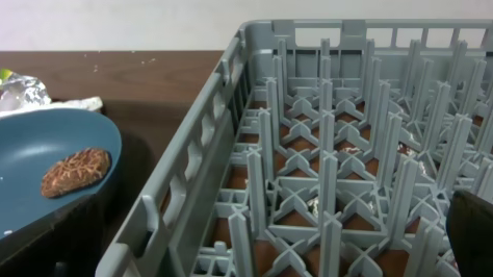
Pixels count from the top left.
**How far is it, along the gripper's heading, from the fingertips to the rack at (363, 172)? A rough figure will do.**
Approximately 0.19 m

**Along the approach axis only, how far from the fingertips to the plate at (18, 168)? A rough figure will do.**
Approximately 0.22 m

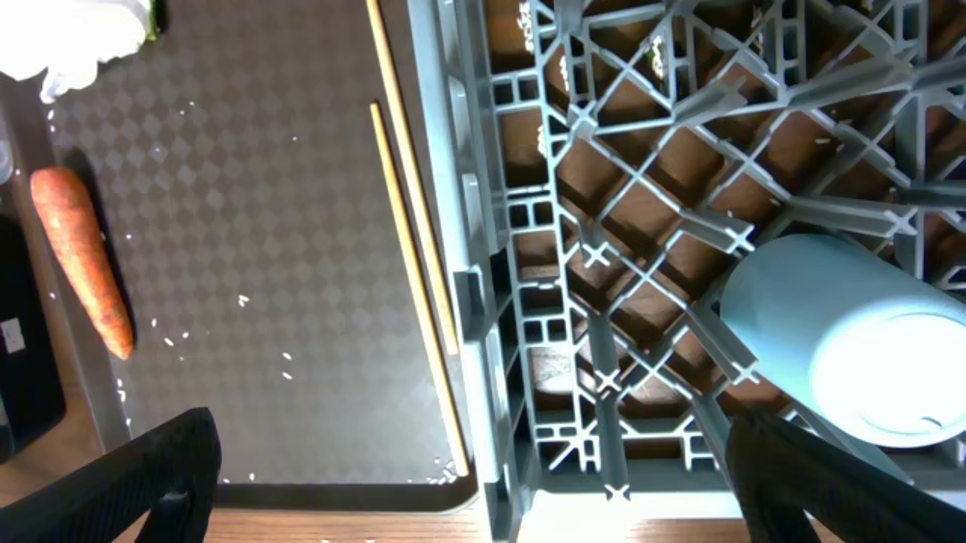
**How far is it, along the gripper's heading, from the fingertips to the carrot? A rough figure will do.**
Approximately 0.22 m

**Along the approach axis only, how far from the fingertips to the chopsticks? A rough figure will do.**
Approximately 0.21 m

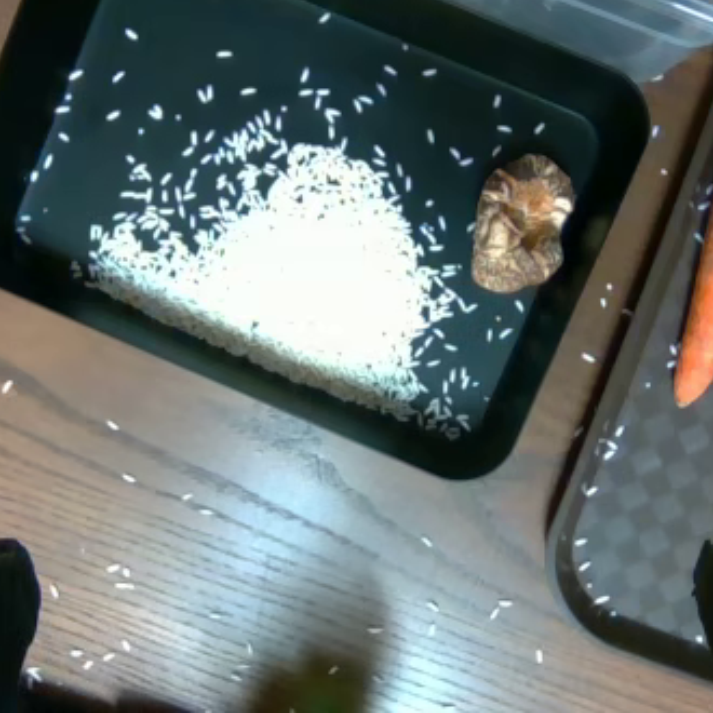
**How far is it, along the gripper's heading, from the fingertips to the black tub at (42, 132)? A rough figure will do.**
Approximately 0.28 m

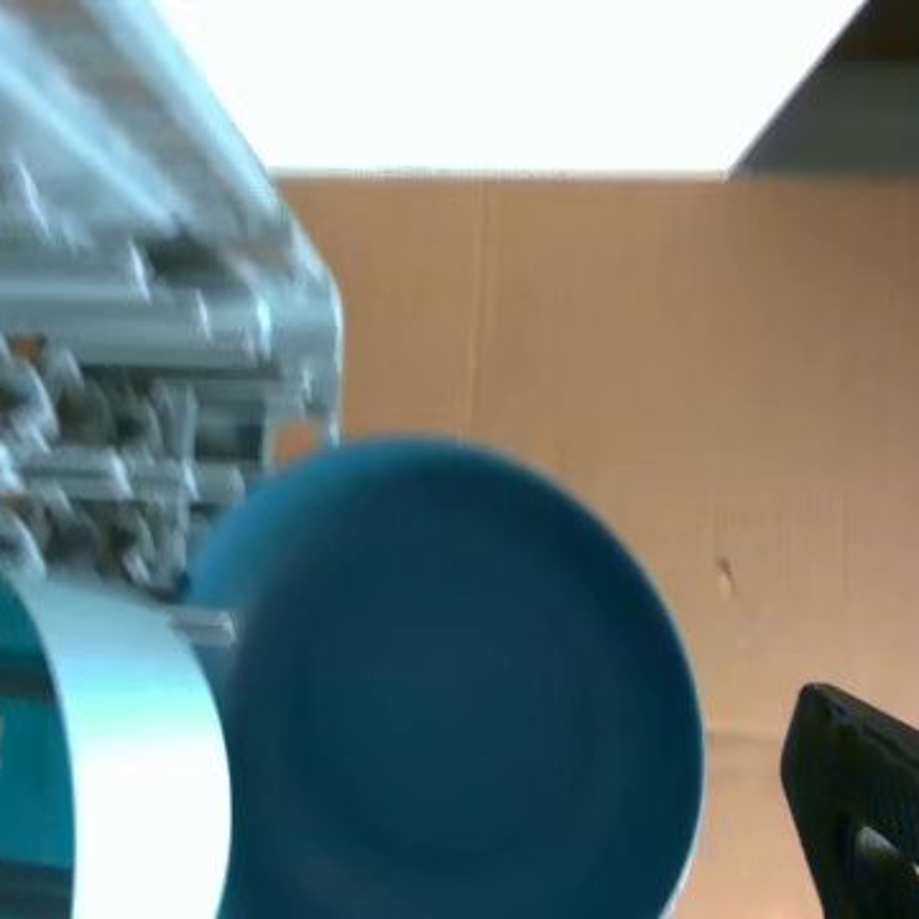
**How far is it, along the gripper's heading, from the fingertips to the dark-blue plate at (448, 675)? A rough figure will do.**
Approximately 0.19 m

